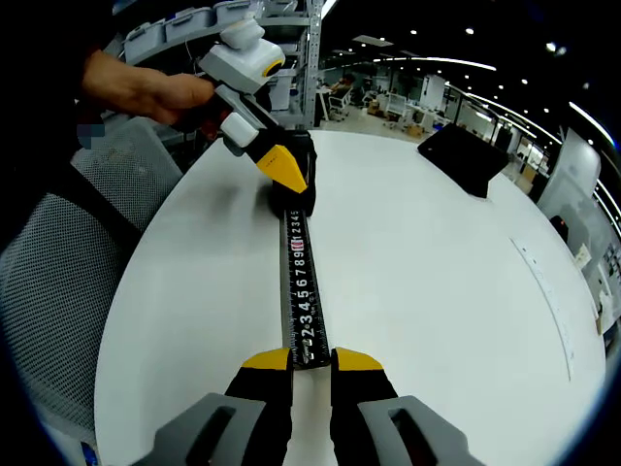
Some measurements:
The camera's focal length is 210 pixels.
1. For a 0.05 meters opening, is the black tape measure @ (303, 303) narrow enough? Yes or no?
yes
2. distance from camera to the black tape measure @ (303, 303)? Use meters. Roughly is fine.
0.14
